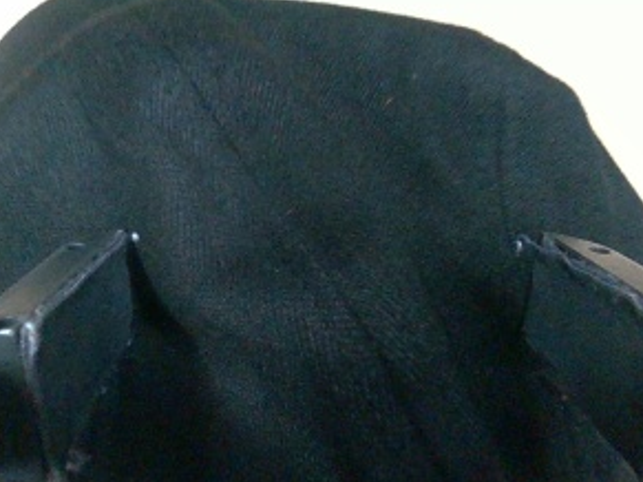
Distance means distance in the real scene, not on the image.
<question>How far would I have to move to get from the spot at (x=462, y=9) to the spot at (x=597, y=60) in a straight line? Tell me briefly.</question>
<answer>Just about 6.7 cm.</answer>
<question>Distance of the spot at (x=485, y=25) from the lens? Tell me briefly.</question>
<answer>Looks like 21.9 cm.</answer>
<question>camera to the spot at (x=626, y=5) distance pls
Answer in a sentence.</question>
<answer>That's 23.3 cm.</answer>
